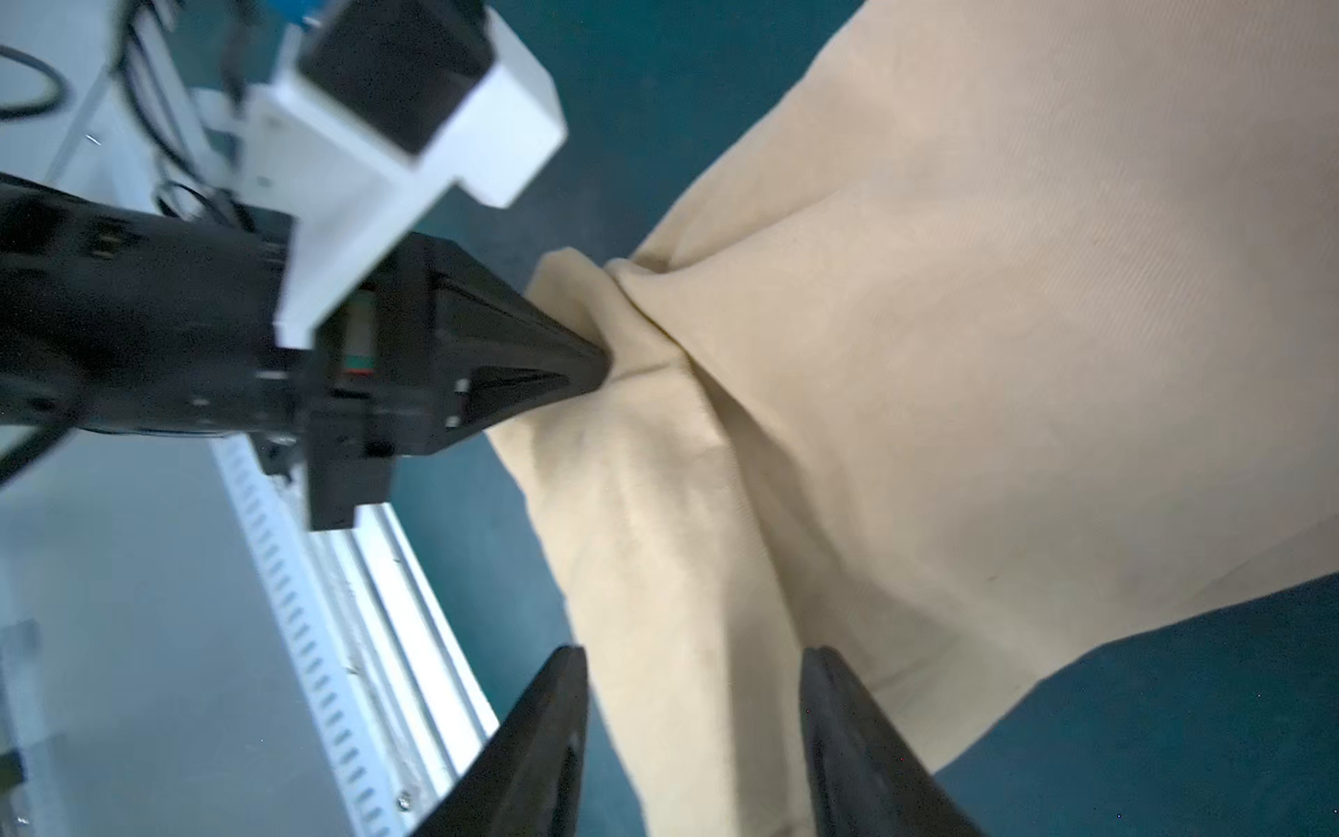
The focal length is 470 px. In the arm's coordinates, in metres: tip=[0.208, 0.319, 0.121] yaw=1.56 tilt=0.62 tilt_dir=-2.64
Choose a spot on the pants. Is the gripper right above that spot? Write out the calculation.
Pants: at (941, 362)
Where the gripper would land: (761, 557)
Error right in the picture ≈ 0.066 m
Error up in the picture ≈ 0.072 m
Picture right, in the arm's axes = (cos(yaw), sin(yaw)) = (cos(1.56), sin(1.56)) = (0.011, 1.000)
Picture up, in the arm's axes = (-sin(yaw), cos(yaw)) = (-1.000, 0.011)
Move = error right × picture right + error up × picture up = 0.066 × (0.011, 1.000) + 0.072 × (-1.000, 0.011) = (-0.071, 0.067) m
Target = tip + move = (0.208, 0.319) + (-0.071, 0.067) = (0.137, 0.386) m
Distance to move = √((-0.071)² + 0.067²) = 0.098 m
Lined up (within 0.02 m)? 0.098 ≥ 0.02, so no
